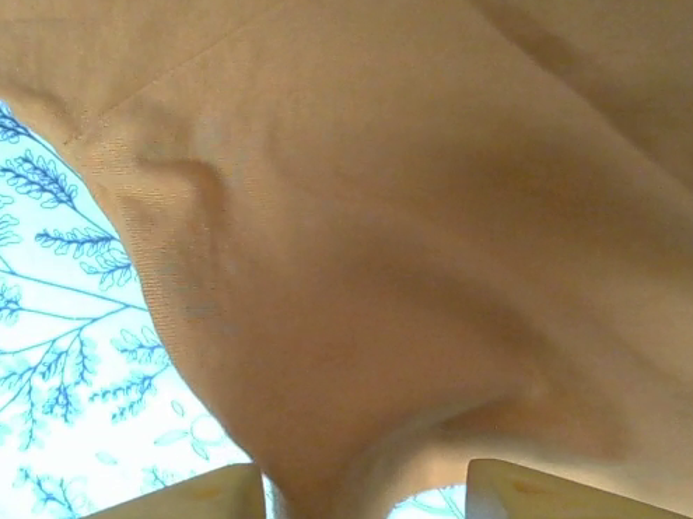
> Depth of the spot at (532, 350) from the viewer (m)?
Roughly 0.133m.
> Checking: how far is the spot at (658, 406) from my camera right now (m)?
Roughly 0.138m.
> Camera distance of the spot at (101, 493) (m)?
Roughly 0.142m.
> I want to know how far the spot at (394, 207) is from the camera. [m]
Roughly 0.124m.
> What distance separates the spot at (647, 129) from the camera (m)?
Roughly 0.124m.
